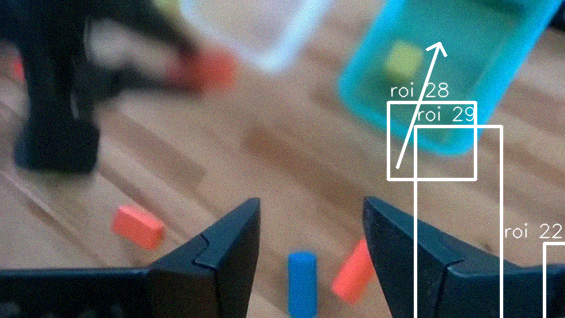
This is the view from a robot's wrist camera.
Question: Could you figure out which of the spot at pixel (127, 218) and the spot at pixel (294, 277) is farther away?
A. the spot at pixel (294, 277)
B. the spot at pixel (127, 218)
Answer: B

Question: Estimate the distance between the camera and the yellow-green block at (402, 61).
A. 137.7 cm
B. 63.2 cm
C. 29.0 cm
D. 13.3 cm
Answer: C

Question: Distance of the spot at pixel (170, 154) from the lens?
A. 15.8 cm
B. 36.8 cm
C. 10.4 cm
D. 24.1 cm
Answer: B

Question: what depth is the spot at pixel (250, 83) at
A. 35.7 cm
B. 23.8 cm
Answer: A

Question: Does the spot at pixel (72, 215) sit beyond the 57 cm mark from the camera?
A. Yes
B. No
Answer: B

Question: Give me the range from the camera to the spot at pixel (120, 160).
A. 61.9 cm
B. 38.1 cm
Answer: B

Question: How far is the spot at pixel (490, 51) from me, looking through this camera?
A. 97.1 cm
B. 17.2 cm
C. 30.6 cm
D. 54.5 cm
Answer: C

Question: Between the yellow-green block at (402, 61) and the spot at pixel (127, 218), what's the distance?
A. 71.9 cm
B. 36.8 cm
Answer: B

